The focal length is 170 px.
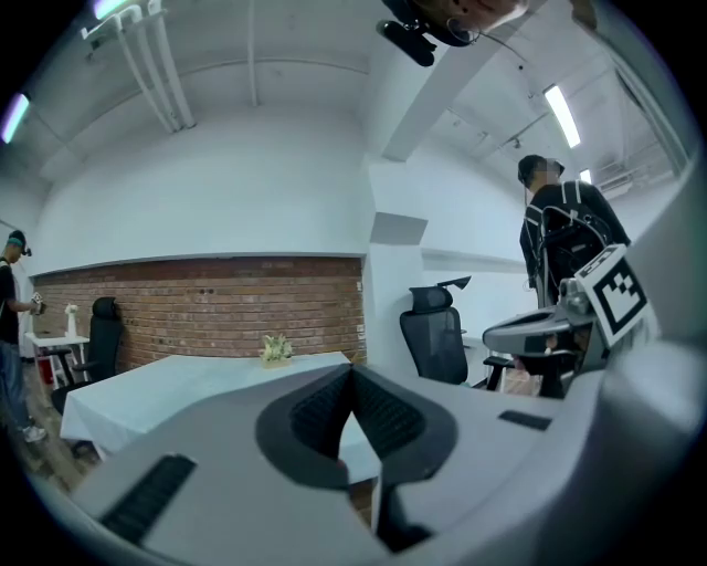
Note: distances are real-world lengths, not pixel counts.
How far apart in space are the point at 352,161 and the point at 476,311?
1905mm

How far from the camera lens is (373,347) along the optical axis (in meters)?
1.047

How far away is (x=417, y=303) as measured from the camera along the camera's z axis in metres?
0.925

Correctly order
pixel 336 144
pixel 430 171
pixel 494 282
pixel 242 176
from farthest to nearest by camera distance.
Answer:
pixel 494 282 > pixel 430 171 > pixel 336 144 > pixel 242 176

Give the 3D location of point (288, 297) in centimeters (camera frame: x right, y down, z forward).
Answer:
(-42.7, 10.5, 106.3)

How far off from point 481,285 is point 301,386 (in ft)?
7.045

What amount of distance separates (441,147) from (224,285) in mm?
2825

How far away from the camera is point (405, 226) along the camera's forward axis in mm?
1056

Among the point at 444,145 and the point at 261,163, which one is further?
the point at 444,145

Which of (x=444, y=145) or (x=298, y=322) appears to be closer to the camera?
(x=298, y=322)

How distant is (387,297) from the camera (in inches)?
41.36

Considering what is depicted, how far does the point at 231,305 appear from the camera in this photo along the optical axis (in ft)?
3.095

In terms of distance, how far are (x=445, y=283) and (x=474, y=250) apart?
58.1 cm

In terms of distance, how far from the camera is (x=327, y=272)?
3.826ft

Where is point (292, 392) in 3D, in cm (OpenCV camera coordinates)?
(-2.9, 5.3, 6.8)

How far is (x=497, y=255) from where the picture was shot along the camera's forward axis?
1601 millimetres

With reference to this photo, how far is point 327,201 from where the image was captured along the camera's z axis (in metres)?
1.103
